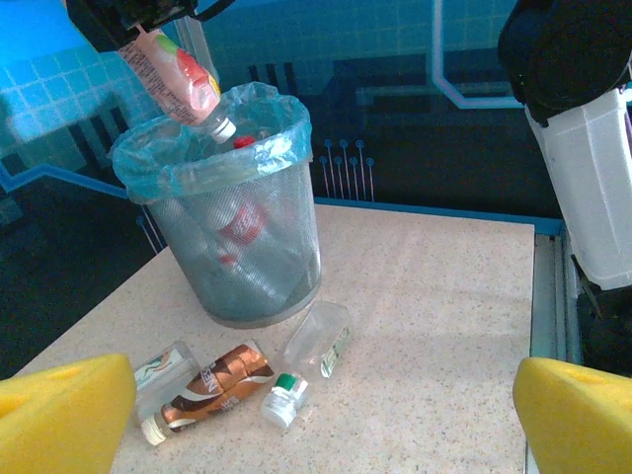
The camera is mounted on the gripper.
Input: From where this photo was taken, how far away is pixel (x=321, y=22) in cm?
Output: 69.0
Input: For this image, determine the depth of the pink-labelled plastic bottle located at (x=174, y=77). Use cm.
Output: 38.3
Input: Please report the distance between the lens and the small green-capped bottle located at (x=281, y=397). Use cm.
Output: 44.1
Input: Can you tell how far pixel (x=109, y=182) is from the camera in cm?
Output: 70.3
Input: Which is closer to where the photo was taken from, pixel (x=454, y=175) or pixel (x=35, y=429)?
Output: pixel (x=35, y=429)
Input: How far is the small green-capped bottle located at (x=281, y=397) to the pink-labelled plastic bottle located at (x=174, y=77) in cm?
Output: 36.5
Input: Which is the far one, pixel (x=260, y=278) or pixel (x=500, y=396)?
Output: pixel (x=260, y=278)
